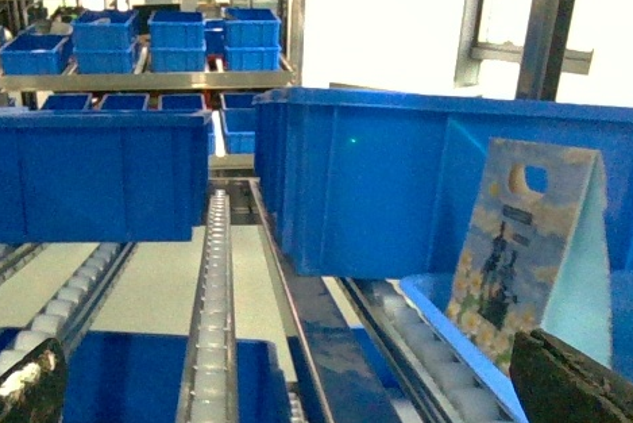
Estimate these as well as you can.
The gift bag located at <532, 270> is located 283 millimetres from the end effector's fingertips.
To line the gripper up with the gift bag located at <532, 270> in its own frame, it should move 167 millimetres to the right and 119 millimetres down.
